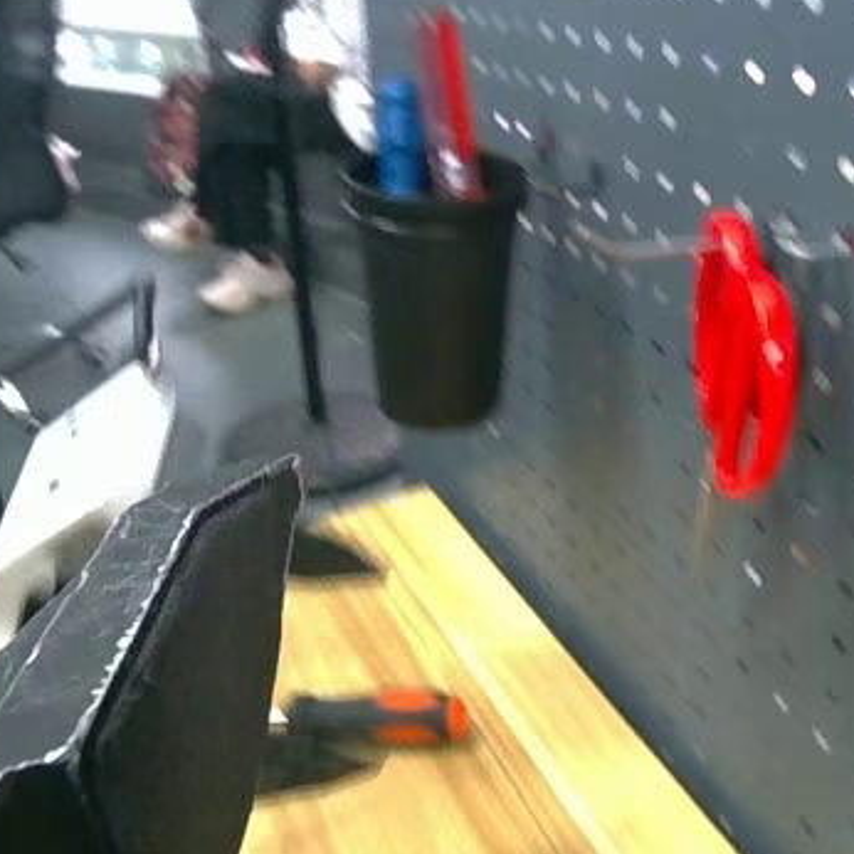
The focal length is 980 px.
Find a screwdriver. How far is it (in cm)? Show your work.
Pixel: (393, 714)
Opposite edges: (287, 718), (470, 718)
Size in pixels = 470 − 287 = 183 px
Physical size ≈ 8.9 cm
Distance = focal length × physical size / size in pixels = 980 × 8.9 / 183 = 47.7 cm
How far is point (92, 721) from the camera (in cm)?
6.1
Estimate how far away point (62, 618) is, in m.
0.070
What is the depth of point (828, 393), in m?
0.318
